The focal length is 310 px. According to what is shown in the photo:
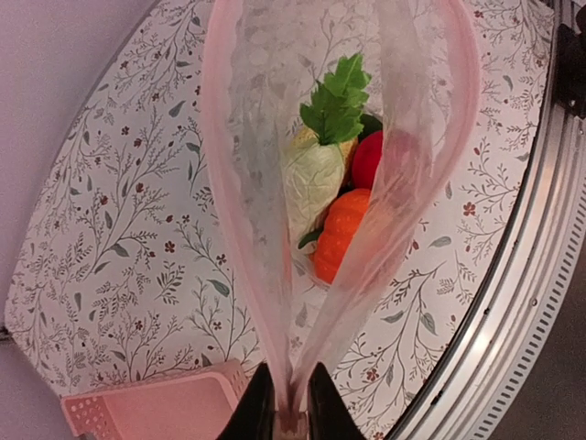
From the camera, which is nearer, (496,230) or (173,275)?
(496,230)

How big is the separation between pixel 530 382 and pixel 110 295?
24.59 inches

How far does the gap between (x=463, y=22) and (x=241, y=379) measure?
2.001 ft

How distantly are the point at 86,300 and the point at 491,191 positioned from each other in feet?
2.029

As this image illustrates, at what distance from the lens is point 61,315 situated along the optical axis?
1.403 ft

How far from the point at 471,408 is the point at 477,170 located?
0.313 m

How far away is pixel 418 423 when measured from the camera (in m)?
0.319

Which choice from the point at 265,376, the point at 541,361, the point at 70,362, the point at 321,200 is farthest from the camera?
the point at 70,362

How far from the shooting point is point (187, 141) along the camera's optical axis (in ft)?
1.393

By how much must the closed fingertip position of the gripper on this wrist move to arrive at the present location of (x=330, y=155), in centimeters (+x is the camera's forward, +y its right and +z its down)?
(12.1, 2.8, -9.4)

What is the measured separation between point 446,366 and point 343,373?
0.429 feet

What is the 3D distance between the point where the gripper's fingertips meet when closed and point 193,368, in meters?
0.349

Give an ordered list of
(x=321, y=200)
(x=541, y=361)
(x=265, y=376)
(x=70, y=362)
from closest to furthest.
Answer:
(x=265, y=376) → (x=321, y=200) → (x=541, y=361) → (x=70, y=362)

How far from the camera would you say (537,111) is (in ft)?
1.133

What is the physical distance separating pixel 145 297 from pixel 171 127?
0.251m

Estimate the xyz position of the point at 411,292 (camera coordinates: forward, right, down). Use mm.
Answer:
(348, 146, 92)

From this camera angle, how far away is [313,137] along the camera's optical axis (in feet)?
0.708

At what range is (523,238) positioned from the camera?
0.329 meters

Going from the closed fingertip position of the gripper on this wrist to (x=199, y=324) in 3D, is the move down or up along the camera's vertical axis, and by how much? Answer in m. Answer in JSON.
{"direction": "down", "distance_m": 0.092}

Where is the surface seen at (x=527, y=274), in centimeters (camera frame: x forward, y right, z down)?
(32.2, 31.0, 7.6)

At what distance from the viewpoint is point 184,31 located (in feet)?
1.512

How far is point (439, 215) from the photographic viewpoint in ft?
1.162

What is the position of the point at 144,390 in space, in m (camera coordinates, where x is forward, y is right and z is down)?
(0.382, -0.217, 0.260)

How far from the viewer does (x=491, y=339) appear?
12.57 inches

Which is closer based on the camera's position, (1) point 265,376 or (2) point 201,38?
(1) point 265,376

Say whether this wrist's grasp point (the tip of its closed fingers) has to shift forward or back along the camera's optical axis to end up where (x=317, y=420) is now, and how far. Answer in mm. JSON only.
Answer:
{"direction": "back", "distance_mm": 30}
